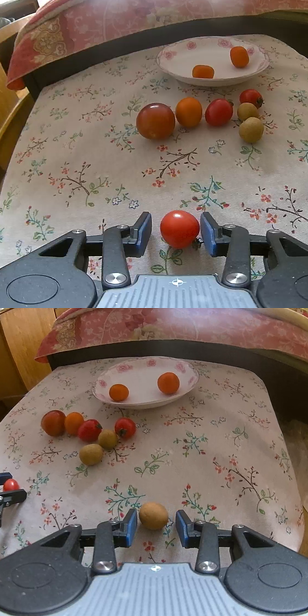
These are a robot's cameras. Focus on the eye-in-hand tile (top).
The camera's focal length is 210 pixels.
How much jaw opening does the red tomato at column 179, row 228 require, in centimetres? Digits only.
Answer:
2.9
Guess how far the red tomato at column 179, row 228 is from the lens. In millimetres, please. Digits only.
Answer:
140
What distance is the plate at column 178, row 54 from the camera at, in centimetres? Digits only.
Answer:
33.2
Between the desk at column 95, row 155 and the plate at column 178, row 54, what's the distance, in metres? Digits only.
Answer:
0.242
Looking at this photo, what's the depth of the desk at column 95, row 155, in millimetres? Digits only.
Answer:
228
